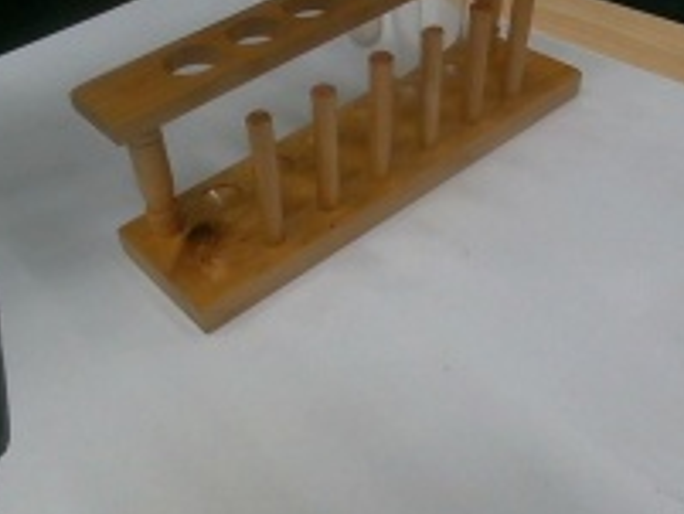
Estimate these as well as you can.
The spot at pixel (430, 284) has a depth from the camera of 0.31 metres.
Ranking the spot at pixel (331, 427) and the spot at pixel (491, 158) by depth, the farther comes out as the spot at pixel (491, 158).
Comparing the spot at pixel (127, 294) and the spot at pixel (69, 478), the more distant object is the spot at pixel (127, 294).
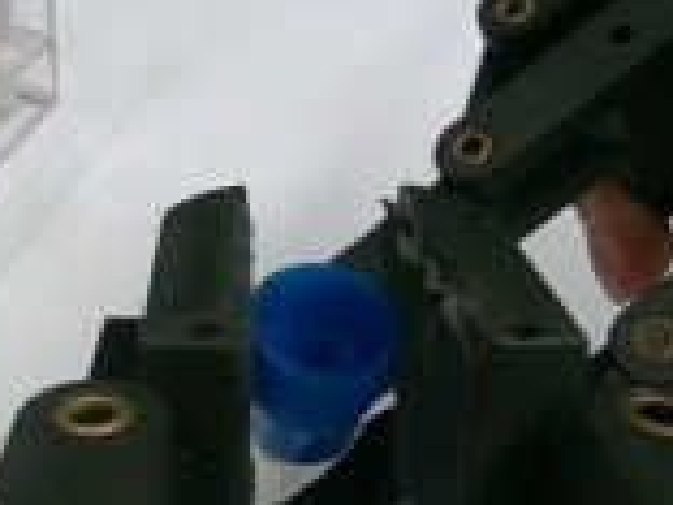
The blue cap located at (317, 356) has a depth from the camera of 0.11 metres.
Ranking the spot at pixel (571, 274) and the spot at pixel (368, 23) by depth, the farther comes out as the spot at pixel (368, 23).
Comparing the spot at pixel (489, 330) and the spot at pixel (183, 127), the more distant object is the spot at pixel (183, 127).
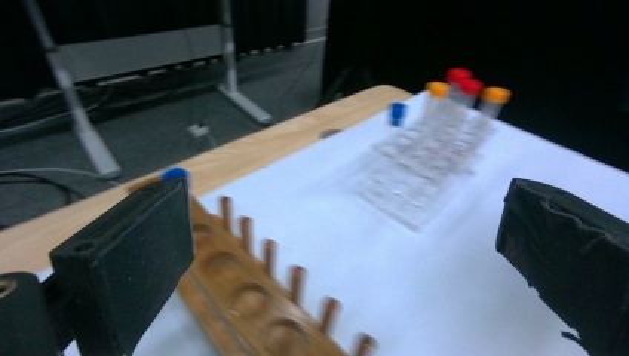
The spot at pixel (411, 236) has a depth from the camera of 0.34 metres.
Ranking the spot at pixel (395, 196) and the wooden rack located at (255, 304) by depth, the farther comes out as the spot at pixel (395, 196).
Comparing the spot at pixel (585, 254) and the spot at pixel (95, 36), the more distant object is the spot at pixel (95, 36).
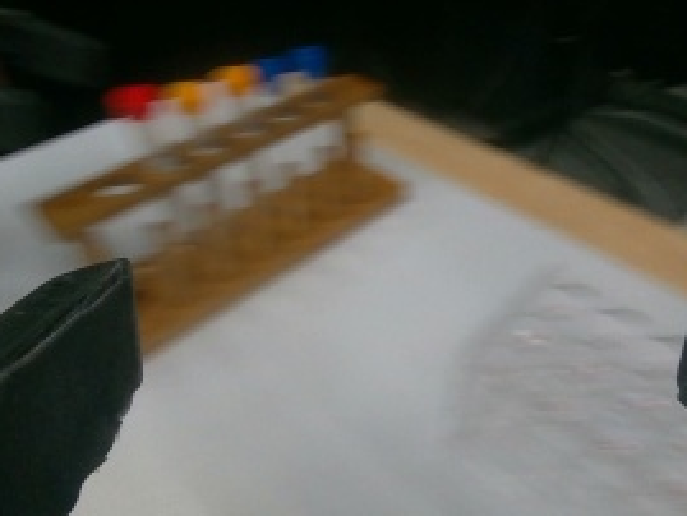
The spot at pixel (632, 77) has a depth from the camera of 2.05 metres.
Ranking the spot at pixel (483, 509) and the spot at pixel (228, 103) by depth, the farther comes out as the spot at pixel (228, 103).
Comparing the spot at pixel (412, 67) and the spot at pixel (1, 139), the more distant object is the spot at pixel (412, 67).
